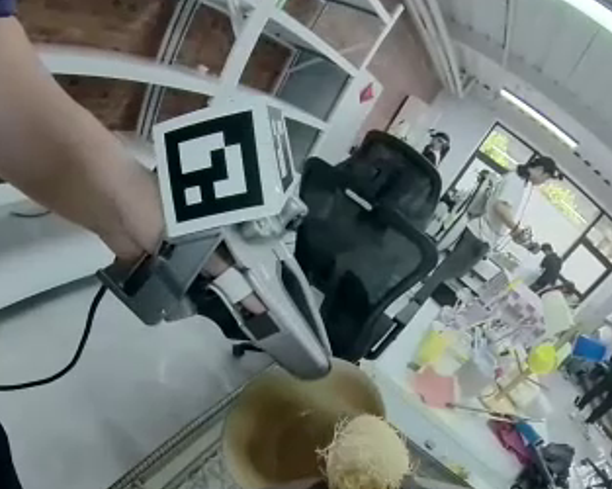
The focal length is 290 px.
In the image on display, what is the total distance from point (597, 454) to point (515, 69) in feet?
15.005

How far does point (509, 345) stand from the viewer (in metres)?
0.766

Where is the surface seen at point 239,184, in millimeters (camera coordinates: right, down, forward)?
(-34, -31, 160)

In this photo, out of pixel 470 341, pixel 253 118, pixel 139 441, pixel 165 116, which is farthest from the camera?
pixel 165 116

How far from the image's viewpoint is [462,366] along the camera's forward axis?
625mm

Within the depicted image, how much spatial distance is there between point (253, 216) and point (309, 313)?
11.1 cm

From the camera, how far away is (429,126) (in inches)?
182.27

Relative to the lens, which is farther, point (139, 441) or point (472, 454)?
point (139, 441)

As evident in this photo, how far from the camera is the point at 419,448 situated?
1.773 feet

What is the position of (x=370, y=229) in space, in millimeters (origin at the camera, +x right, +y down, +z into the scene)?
(178, -45, 830)

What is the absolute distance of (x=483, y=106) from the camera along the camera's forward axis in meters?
4.323

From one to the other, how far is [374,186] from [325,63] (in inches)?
67.80

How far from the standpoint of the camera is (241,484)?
15.0 centimetres

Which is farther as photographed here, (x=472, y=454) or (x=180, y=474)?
(x=472, y=454)

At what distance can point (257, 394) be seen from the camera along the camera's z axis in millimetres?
203

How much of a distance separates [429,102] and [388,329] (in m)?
4.724

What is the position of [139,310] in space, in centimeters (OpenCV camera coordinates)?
(-12.2, 4.2, 20.6)

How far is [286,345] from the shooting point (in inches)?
7.63

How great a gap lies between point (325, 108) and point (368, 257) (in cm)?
161.9

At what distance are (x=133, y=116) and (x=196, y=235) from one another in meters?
1.892

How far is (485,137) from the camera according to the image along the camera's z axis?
4.415 m

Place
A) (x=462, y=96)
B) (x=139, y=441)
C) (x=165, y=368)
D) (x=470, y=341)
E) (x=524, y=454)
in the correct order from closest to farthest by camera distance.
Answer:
(x=524, y=454) → (x=470, y=341) → (x=139, y=441) → (x=165, y=368) → (x=462, y=96)
